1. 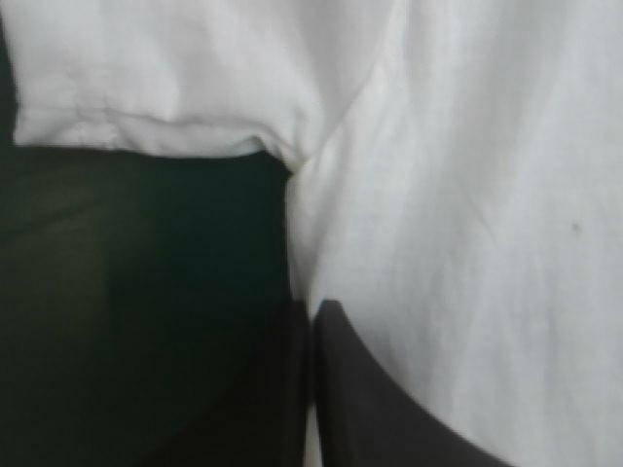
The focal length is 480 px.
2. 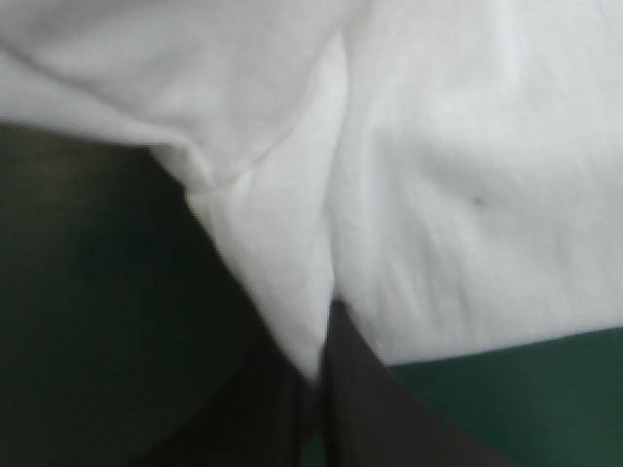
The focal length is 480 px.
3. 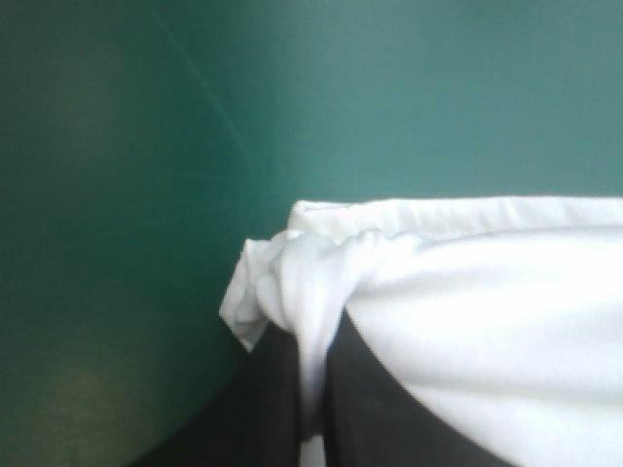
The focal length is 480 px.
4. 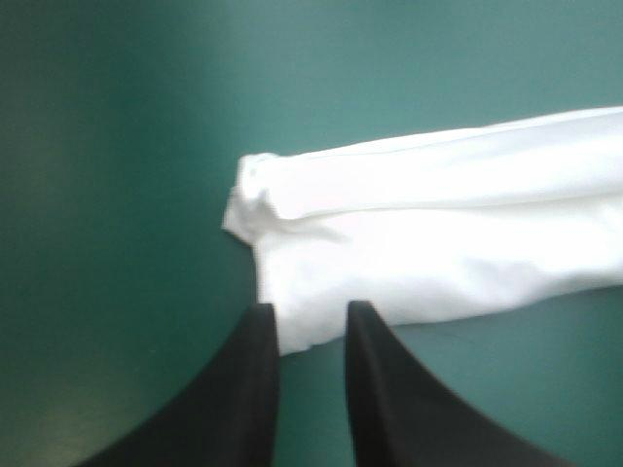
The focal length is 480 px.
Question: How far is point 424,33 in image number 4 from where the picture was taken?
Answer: 34 centimeters

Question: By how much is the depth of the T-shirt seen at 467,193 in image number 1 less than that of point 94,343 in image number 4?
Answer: 17 centimeters

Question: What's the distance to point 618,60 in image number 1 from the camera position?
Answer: 12 centimeters

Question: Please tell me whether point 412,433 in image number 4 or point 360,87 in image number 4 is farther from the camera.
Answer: Point 360,87 in image number 4

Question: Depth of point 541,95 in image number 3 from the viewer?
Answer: 18 centimeters

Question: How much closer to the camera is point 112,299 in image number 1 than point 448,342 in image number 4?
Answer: 19 centimeters

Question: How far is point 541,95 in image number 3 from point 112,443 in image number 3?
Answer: 19 centimeters

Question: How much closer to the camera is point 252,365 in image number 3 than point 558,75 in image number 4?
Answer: 25 centimeters

